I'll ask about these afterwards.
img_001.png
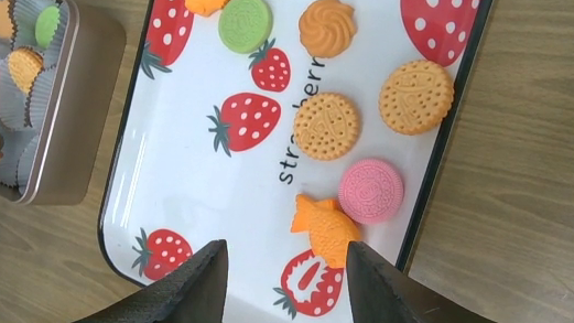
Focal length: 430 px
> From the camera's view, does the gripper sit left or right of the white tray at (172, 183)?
right
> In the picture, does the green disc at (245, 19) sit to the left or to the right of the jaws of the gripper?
left
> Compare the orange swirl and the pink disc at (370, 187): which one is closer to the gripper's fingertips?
pink disc
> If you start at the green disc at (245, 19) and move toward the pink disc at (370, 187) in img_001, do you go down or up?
down
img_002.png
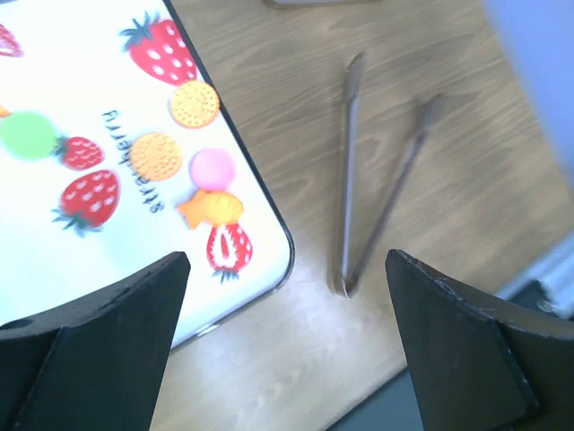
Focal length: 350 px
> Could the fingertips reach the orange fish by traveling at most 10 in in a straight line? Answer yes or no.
yes
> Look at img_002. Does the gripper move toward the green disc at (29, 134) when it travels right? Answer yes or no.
no
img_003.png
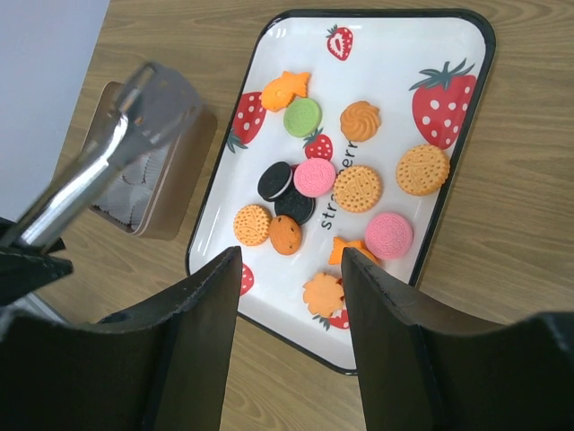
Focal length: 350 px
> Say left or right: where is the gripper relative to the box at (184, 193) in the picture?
right
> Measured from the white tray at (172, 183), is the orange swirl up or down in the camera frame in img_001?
up
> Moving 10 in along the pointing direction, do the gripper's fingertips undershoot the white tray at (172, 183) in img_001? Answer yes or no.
no
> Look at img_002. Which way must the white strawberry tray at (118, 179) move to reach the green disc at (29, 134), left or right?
left
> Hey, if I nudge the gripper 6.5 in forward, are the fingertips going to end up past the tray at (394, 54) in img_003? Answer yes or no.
no
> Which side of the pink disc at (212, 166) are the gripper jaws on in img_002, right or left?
right
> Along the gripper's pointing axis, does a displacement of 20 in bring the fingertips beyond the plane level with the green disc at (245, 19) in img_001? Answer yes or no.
yes
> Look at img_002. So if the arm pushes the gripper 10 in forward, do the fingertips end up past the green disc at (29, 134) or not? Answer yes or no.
yes
